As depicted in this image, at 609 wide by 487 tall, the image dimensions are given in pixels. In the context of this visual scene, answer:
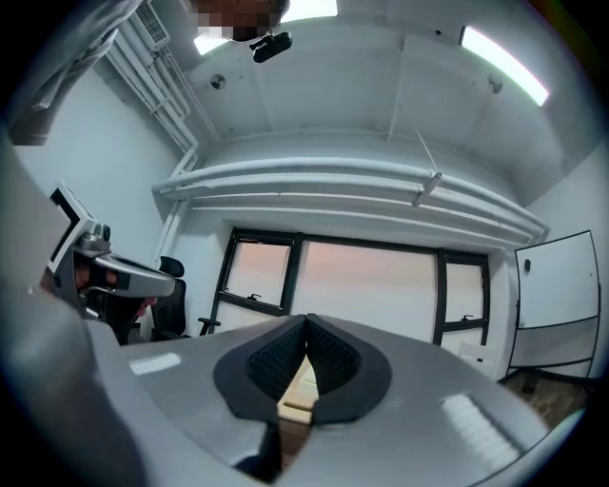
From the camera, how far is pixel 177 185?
3.932 feet

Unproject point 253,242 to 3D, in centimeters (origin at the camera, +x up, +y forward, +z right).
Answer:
(1.6, 169.7, -64.5)

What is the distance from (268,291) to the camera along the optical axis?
1515 millimetres

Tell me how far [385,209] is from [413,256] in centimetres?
66.9

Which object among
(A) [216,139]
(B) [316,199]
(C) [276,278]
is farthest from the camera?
(A) [216,139]

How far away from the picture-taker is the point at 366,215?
128.3 centimetres

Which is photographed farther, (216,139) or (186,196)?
(216,139)

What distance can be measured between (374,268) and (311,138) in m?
1.763

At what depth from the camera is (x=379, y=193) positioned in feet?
3.404

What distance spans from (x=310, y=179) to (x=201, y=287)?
5.073ft

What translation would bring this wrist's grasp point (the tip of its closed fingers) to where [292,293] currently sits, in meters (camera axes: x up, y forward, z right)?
(-0.460, 1.308, -0.131)

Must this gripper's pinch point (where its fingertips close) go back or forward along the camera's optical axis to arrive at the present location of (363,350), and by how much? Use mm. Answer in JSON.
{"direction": "back", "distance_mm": 47}

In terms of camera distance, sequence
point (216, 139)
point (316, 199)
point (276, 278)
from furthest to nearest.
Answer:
point (216, 139) → point (276, 278) → point (316, 199)

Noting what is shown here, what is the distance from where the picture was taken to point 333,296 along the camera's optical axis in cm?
140.8

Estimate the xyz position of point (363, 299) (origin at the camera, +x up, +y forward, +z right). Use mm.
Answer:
(-571, 1352, 592)

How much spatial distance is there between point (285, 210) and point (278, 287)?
82.7 centimetres

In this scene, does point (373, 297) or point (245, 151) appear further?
point (245, 151)

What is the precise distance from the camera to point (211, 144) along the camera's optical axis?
1.885 meters

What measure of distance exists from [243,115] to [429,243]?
2.861 metres

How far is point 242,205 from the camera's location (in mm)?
1523

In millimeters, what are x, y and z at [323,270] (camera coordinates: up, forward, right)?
(-292, 1506, 181)

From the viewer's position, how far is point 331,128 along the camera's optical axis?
5.173ft

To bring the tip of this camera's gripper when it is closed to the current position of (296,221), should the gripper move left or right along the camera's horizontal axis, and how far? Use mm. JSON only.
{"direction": "left", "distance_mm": 86}

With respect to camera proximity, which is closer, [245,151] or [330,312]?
[330,312]

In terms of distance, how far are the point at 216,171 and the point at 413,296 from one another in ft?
7.424

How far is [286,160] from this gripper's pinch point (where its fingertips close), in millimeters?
1059

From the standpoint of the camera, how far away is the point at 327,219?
1.328m
